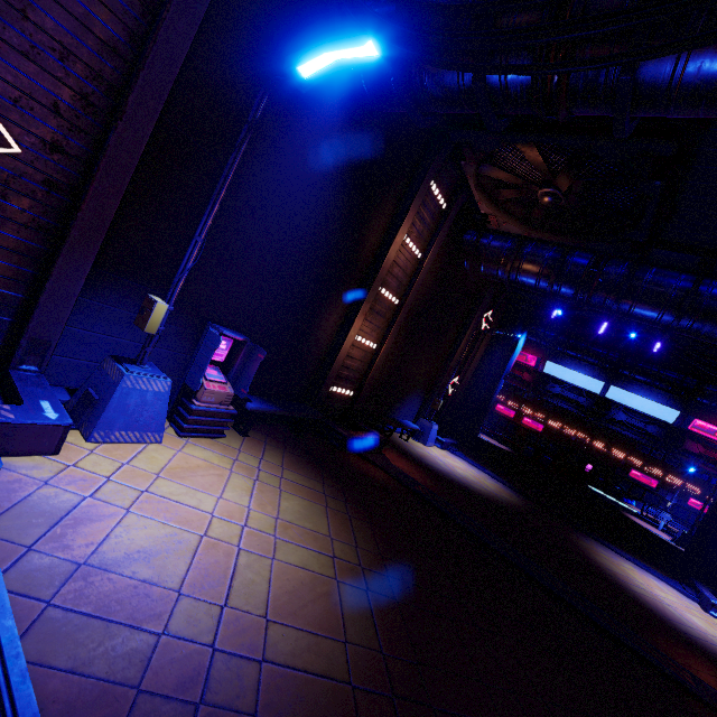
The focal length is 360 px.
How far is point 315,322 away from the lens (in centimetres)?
963

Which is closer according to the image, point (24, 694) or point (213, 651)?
point (24, 694)

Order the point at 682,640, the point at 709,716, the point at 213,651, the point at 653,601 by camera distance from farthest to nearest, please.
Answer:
1. the point at 653,601
2. the point at 682,640
3. the point at 709,716
4. the point at 213,651

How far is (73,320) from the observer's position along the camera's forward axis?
18.2 feet

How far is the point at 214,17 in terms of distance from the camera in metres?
5.36

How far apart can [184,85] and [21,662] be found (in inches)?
269

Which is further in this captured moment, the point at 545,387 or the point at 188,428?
the point at 545,387

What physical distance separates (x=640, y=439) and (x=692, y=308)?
2368cm

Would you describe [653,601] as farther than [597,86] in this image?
Yes

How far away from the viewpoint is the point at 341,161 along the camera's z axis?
8156 millimetres

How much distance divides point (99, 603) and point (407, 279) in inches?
422

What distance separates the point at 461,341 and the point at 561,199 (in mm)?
8910

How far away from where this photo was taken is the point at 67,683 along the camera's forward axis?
2.38m

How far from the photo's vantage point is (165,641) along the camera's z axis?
2918mm

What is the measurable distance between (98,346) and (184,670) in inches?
199

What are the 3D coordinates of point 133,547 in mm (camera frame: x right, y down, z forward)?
(-2280, 1916, 3639)

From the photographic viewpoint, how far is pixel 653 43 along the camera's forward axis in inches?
165

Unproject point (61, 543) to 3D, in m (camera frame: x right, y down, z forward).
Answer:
(-2.74, 1.71, 3.30)

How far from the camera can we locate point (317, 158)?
25.1 feet

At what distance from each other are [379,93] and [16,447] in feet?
26.2

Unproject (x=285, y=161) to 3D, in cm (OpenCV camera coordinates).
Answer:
(-146, -391, 713)

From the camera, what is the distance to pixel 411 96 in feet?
21.5

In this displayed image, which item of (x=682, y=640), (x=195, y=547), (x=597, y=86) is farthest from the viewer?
(x=682, y=640)
